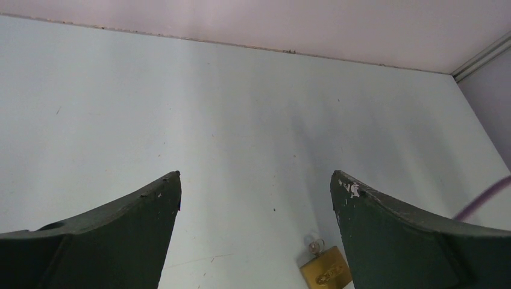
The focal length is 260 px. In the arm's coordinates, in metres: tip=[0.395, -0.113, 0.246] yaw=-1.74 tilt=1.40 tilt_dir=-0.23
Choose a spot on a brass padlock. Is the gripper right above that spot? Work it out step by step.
Brass padlock: pixel (325, 272)
Where the gripper would land: (204, 243)
Gap right in the image ≈ 0.169 m
Gap up in the image ≈ -0.035 m
Image right, in the arm's axes = (cos(yaw), sin(yaw)) = (cos(-1.74), sin(-1.74)) = (-0.168, -0.986)
Image up, in the arm's axes = (-sin(yaw), cos(yaw)) = (0.986, -0.168)
Move = gap right · image right + gap up · image up = 0.169 · (-0.168, -0.986) + (-0.035) · (0.986, -0.168) = (-0.063, -0.161) m
New position = tip + move = (0.395, -0.113) + (-0.063, -0.161) = (0.332, -0.274) m
Length of the move = √((-0.063)² + (-0.161)²) = 0.173 m
Lined up (within 0.02 m)? 0.173 ≥ 0.02, so no
